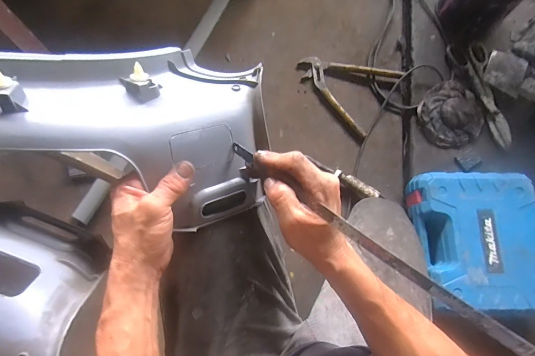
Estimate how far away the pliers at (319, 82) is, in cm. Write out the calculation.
Edges: (296, 66), (405, 74)
Physical size parallel to the image plane ≈ 26.1 cm
Size in pixels = √((405 − 296)² + (74 − 66)²) = 109 px
Focal length ≈ 320 px
Depth = focal length × physical size / size in pixels = 320 × 26.1 / 109 = 76.6 cm
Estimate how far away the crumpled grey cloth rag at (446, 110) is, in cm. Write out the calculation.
Edges: (450, 79), (450, 148)
Physical size parallel to the image plane ≈ 16.2 cm
Size in pixels = 148 − 79 = 69 px
Depth = focal length × physical size / size in pixels = 320 × 16.2 / 69 = 75.1 cm
